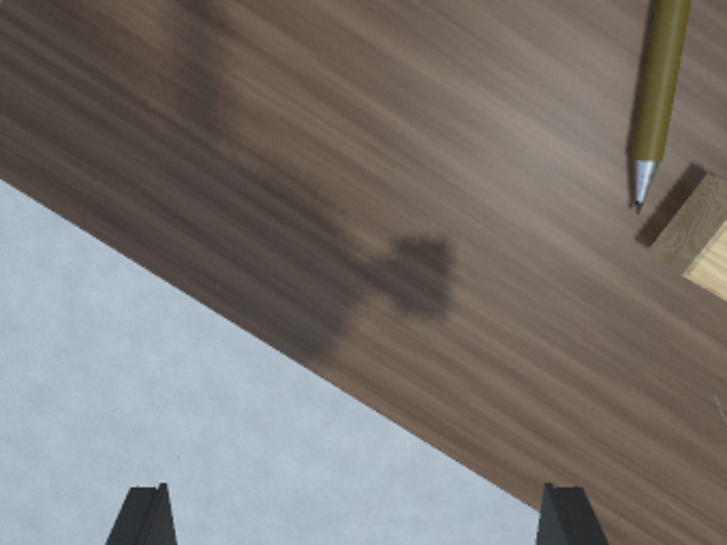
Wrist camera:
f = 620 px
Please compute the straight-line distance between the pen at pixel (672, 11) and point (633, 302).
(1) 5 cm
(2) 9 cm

(2) 9 cm

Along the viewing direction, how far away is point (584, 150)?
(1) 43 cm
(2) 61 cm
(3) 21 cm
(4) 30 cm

(3) 21 cm

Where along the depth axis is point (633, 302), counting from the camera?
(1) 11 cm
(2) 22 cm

(2) 22 cm

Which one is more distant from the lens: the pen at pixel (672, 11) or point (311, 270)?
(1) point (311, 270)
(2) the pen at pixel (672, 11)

(1) point (311, 270)

